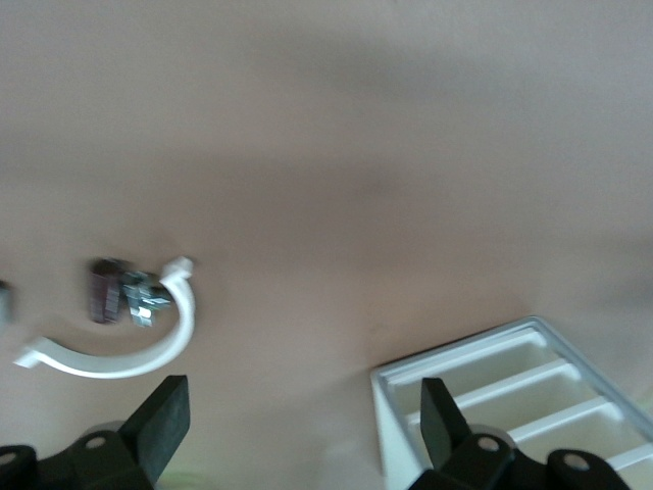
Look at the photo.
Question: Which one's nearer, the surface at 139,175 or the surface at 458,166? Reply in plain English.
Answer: The surface at 139,175 is nearer.

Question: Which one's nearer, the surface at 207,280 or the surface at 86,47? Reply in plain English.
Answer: The surface at 86,47 is nearer.

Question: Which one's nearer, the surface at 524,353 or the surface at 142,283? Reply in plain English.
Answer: The surface at 142,283 is nearer.

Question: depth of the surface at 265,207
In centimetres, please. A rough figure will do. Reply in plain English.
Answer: The camera is 40 centimetres from the surface at 265,207.

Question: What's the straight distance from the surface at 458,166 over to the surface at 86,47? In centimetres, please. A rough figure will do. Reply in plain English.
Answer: They're about 36 centimetres apart.

